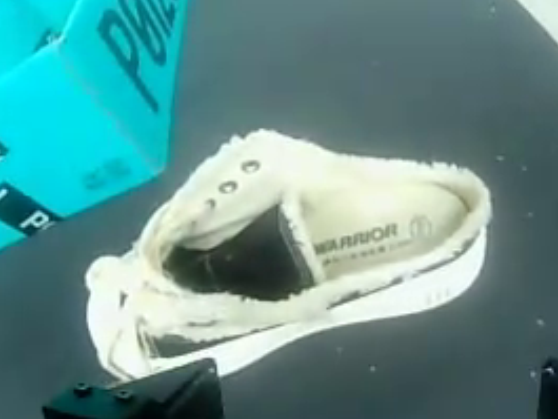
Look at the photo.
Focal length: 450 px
Can you tell how far the spot at (123, 43) is from the camera (mm)? Just the number.
=> 344
Which is at less depth: the spot at (508, 203) or the spot at (489, 22)?
=> spot at (508, 203)
How far from the camera would you say the spot at (11, 306) is (mm)? Just the number.
=> 379
Give the depth of the spot at (514, 74) relative to the camera. Give it in mm. Just the number.
=> 312
